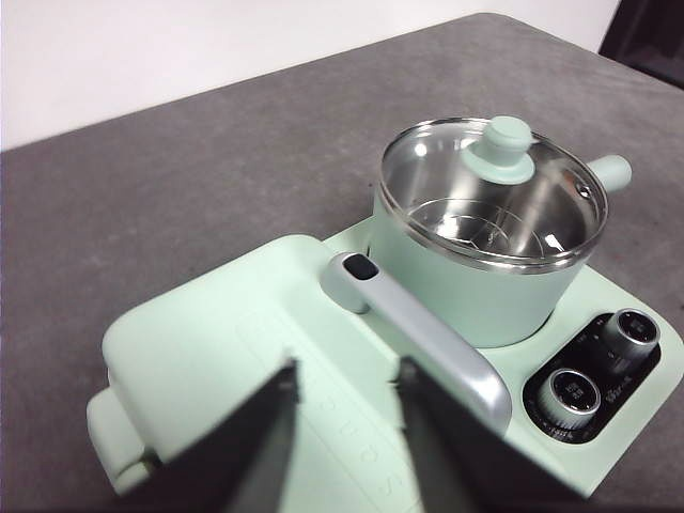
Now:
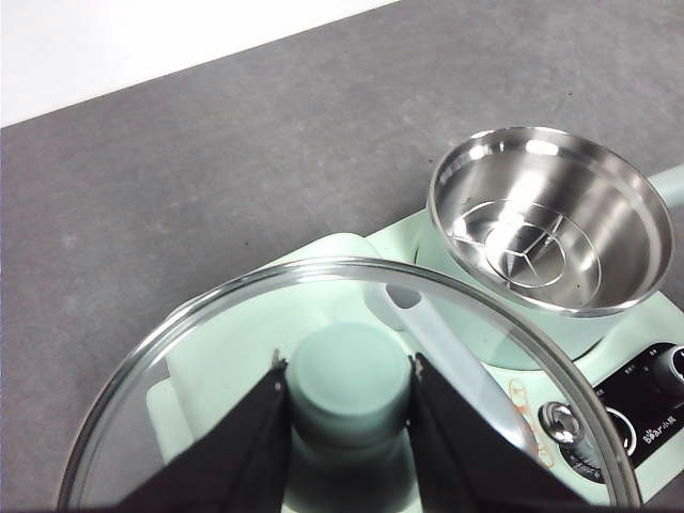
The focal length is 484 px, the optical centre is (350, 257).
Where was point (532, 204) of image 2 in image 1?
[473, 201]
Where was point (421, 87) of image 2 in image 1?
[354, 124]
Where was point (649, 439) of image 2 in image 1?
[611, 399]
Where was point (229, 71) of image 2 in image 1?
[165, 117]
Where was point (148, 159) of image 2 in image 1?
[82, 198]
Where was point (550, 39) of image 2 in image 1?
[465, 83]
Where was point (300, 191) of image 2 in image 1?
[245, 218]
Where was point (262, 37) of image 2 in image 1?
[197, 88]
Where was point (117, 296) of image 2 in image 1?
[49, 330]
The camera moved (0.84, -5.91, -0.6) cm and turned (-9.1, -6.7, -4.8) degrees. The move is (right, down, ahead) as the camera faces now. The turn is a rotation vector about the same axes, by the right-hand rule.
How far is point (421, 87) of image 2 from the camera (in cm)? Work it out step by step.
Same point in image 1: (354, 124)
Lens distortion: small
Without the rotation = (354, 124) rotated by (9.1, 6.7, 4.8) degrees = (428, 38)
Shift in y = 38 - 87 = -49 px
Pixels from centre = 38 - 257 = -219 px
Depth = (focal length · move down - pixels from centre · move ahead) / shift = (484 · (-5.91) - (-219) · (-0.6)) / (-49) = (-2860.44 - 131.4) / (-49) = -2991.84 / (-49) = 61.1 cm
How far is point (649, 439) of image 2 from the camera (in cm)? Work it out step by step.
Same point in image 1: (611, 399)
Lens distortion: small
Without the rotation = (611, 399) rotated by (9.1, 6.7, 4.8) degrees = (667, 350)
Shift in y = 350 - 439 = -89 px
Pixels from centre = 350 - 257 = 93 px
Depth = (focal length · move down - pixels from centre · move ahead) / shift = (484 · (-5.91) - 93 · (-0.6)) / (-89) = (-2860.44 - (-55.8)) / (-89) = -2804.64 / (-89) = 31.5 cm
